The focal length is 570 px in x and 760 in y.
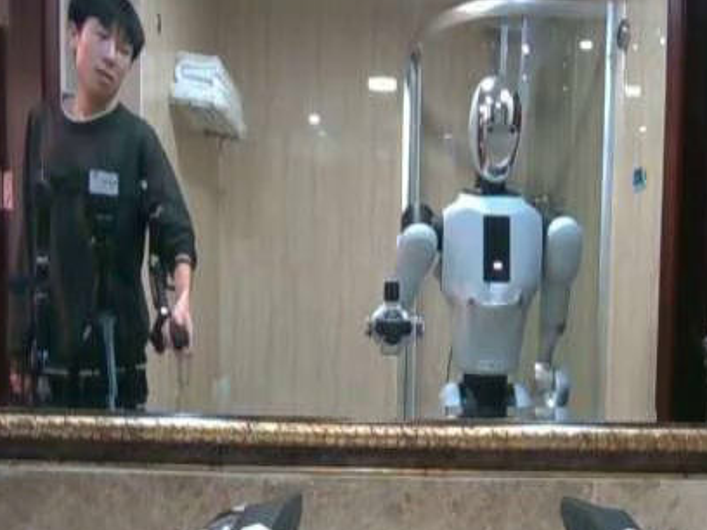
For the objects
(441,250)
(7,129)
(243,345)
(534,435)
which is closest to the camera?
(534,435)

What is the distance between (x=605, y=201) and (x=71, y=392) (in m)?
2.055

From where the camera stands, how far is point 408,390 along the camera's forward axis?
2.685 m

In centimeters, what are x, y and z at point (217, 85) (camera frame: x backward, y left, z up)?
(-263.9, 59.5, 58.8)

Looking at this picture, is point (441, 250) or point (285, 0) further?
point (285, 0)

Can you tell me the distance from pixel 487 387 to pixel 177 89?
70.11 inches

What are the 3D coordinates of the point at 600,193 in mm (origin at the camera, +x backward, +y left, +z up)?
(-2456, -1096, 238)

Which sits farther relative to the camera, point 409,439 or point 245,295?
point 245,295

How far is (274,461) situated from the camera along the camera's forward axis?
0.738 metres

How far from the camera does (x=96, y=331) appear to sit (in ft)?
5.189

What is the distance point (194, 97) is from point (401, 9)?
1.085m

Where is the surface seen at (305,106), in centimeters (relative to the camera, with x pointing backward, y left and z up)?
(-306.6, 24.1, 61.3)

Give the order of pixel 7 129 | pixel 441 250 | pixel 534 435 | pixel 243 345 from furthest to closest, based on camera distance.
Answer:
pixel 243 345 → pixel 7 129 → pixel 441 250 → pixel 534 435

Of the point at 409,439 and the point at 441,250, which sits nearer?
the point at 409,439

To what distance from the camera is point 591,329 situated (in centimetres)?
256.7

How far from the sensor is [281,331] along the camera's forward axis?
2976 millimetres

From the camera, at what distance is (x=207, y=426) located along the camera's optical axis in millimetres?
727

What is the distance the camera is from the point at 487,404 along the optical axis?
4.980ft

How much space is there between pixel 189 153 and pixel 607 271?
76.87 inches

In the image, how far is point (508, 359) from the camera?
1.522m

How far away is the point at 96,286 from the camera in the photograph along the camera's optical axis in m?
1.590

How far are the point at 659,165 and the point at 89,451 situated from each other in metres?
2.222

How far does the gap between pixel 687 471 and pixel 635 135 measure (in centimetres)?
188.3
